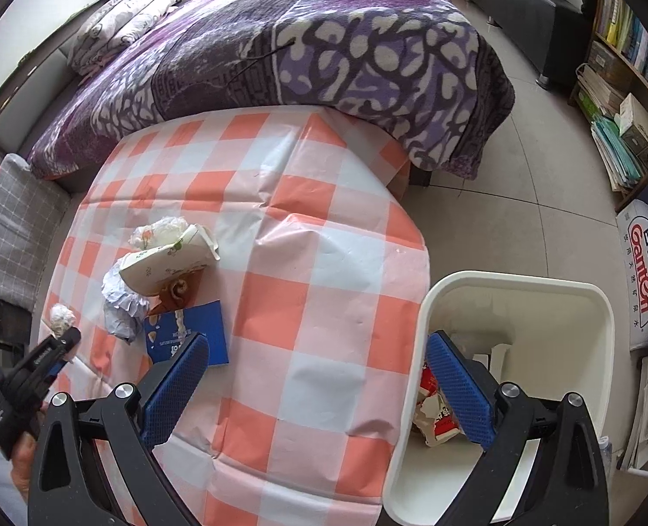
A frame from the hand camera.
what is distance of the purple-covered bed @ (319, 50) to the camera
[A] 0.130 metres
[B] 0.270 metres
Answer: B
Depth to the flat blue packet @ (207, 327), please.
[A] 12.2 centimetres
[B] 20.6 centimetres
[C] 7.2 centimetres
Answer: B
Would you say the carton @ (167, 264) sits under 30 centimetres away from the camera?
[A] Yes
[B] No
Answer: A
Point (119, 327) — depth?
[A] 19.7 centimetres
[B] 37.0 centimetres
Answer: A
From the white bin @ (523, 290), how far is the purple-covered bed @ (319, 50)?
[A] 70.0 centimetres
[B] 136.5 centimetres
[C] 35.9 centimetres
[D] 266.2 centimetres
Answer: C
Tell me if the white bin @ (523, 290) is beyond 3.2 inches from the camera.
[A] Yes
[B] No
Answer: A
